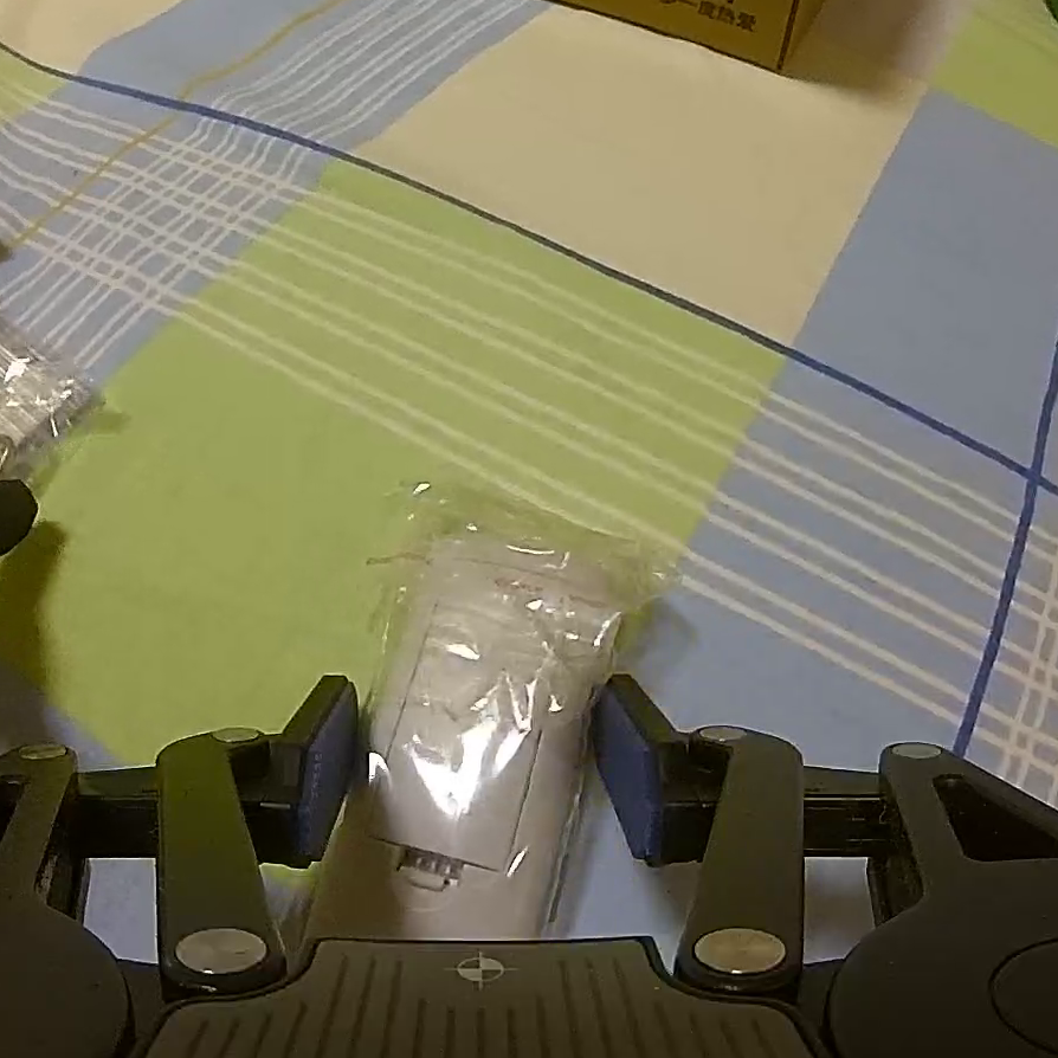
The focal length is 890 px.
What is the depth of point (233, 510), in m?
0.198
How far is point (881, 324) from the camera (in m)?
0.227
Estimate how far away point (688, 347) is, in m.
0.223
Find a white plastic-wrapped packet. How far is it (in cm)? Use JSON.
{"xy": [511, 607], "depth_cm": 14.1}
